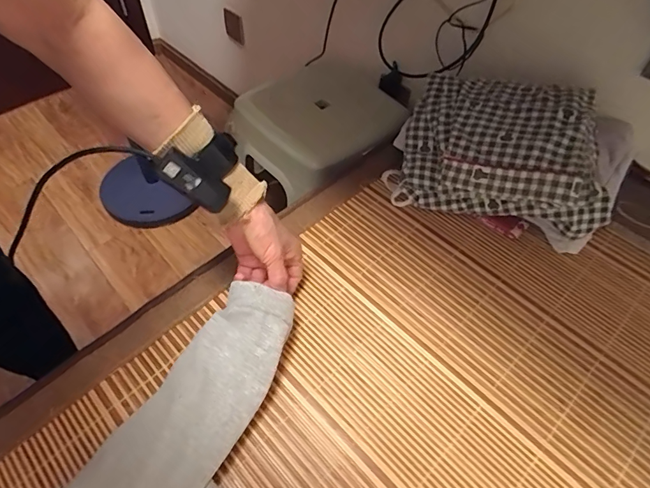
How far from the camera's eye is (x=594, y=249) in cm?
60.4

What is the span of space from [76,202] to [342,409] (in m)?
1.111

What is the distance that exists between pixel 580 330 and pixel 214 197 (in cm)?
47.6

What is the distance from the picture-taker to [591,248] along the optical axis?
60.4cm

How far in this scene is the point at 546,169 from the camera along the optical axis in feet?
1.703

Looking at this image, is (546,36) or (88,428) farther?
(546,36)

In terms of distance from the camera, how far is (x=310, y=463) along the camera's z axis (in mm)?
428

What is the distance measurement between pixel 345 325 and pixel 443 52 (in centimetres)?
54.3

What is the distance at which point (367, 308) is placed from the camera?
0.534 m

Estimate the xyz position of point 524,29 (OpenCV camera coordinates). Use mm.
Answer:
(351, -377, 728)

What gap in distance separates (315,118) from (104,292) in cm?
70.5

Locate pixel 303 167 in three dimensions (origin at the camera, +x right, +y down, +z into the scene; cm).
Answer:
(-4.0, -14.1, 76.2)

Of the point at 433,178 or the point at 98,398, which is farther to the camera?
the point at 433,178

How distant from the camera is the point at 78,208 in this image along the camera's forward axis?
47.50 inches

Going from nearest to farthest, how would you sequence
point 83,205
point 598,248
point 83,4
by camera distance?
1. point 83,4
2. point 598,248
3. point 83,205

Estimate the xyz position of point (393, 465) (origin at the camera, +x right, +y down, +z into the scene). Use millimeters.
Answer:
(71, 230, 430)

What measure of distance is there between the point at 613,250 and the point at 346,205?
39.8 centimetres

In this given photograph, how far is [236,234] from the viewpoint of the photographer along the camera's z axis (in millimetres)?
470

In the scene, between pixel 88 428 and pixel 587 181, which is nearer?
pixel 88 428

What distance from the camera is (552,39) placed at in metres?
0.720

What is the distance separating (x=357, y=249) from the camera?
0.596 m

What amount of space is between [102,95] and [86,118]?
124.8 cm

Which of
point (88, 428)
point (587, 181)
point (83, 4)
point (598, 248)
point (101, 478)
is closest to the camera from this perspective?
point (83, 4)
